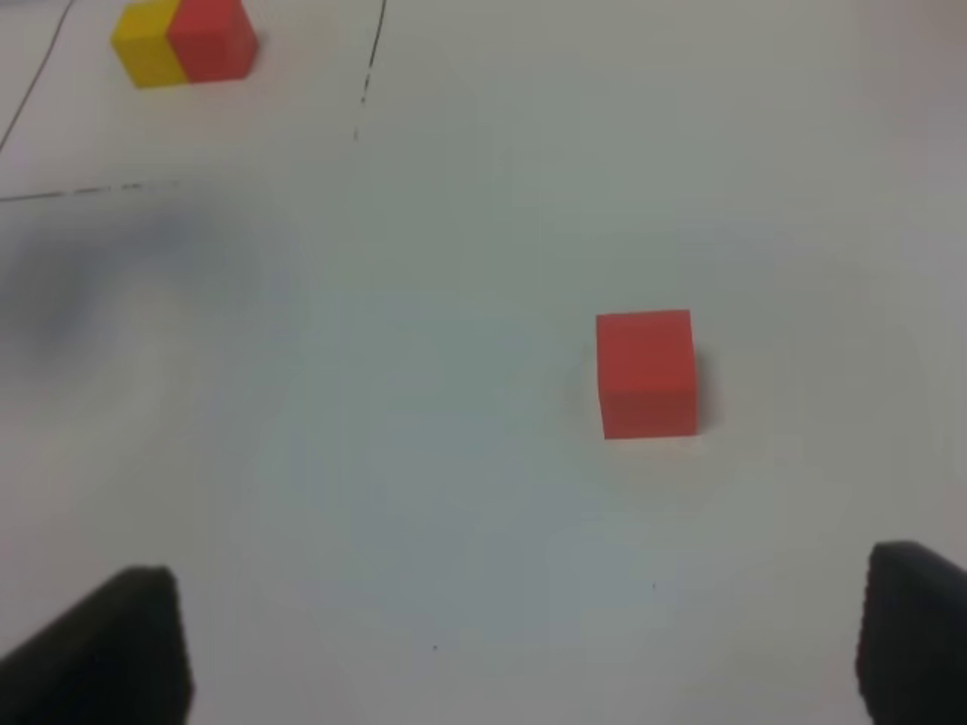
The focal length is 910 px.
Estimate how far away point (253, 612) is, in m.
0.336
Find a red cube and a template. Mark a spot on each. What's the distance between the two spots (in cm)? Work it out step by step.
Red cube: pixel (648, 373), depth ≈ 33.8 cm
Template: pixel (186, 40), depth ≈ 53.3 cm
Difference in the image plane ≈ 30.2 cm
Depth difference = 53.3 - 33.8 = 19.5 cm
Total distance = √(difference in the image plane² + depth difference²) = √(30.2² + 19.5²) = 35.9 cm
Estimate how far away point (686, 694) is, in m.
0.302
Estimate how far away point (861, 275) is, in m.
0.401
